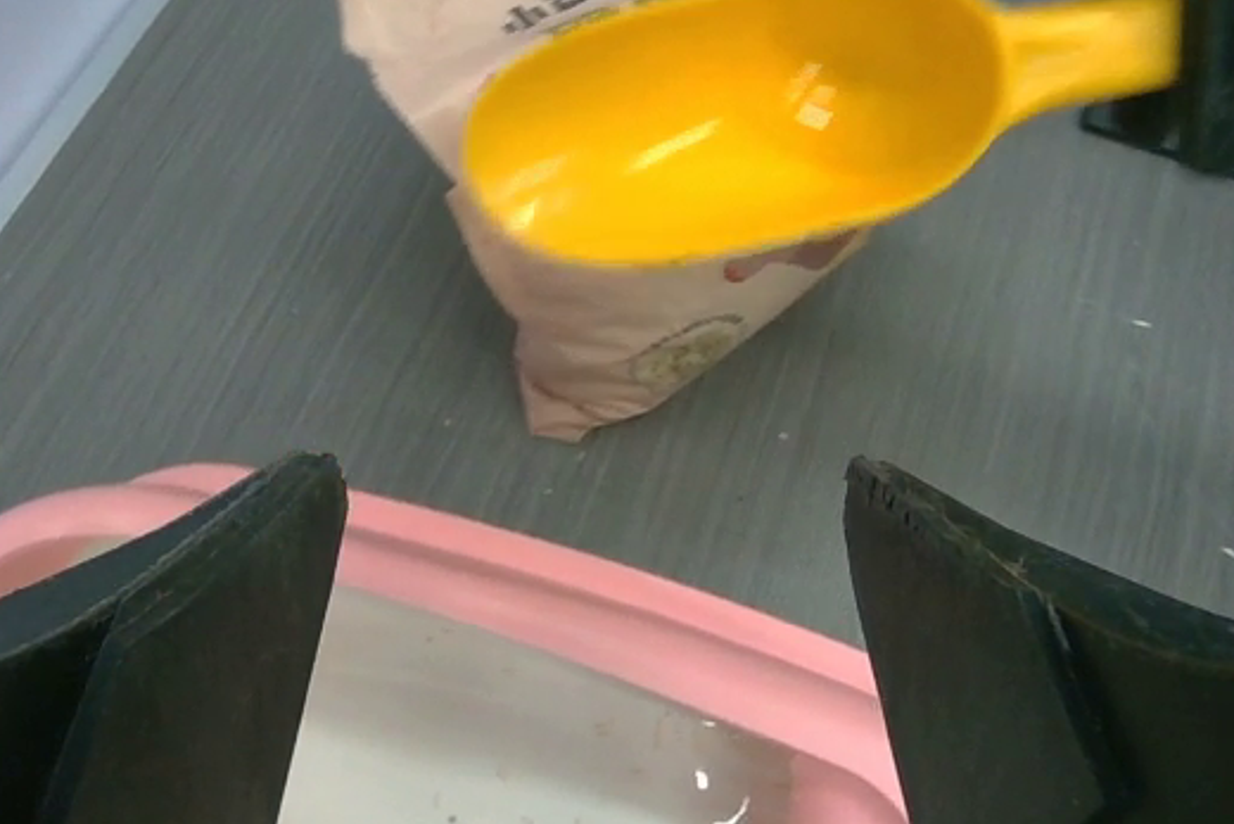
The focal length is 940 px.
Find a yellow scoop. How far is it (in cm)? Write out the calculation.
Location: (803, 103)
Edge pixels: (470, 182), (1180, 12)
Size in the image = sqrt((1180 - 470)^2 + (182 - 12)^2) = 730 px
Real size: about 16.1 cm
Distance from the camera = focal length * real size / size in the image = 940 * 16.1 / 730 = 20.7 cm
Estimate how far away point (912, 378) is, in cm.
42.9
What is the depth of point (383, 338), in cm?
44.8
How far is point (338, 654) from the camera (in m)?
0.391
